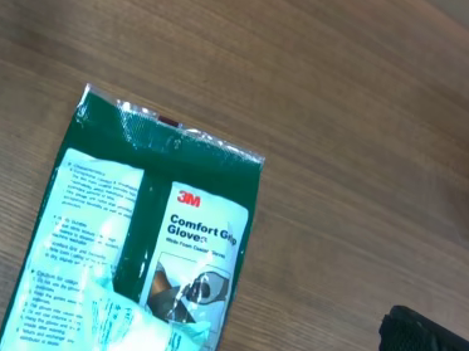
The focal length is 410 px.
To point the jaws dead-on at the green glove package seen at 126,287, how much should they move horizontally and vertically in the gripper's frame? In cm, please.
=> left 3.0 cm, then down 8.9 cm
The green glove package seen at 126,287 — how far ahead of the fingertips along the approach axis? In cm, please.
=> 12.2 cm
